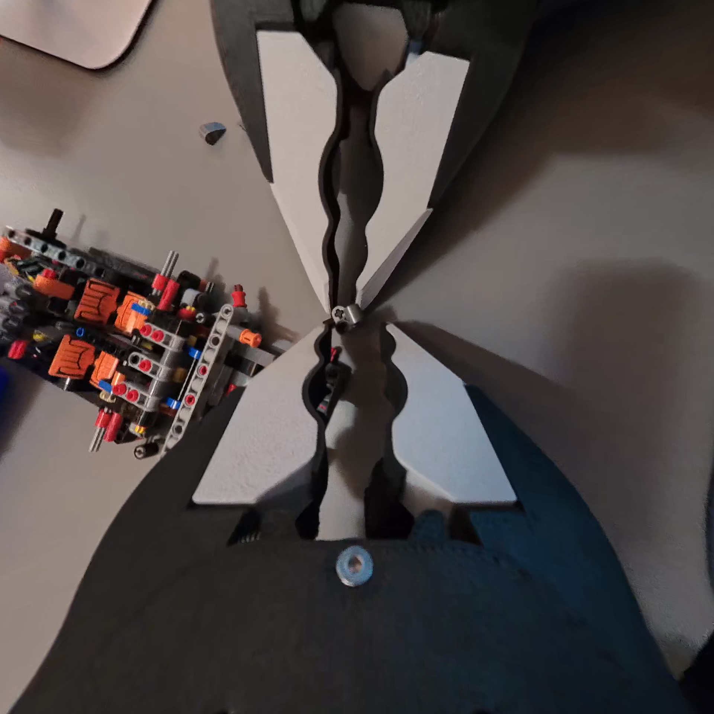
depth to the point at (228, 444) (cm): 7.5
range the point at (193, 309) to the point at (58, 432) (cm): 14.4
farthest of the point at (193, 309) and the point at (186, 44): point at (186, 44)
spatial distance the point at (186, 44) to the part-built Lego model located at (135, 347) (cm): 21.4
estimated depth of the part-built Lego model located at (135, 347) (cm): 15.8
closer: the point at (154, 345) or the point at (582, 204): point at (582, 204)
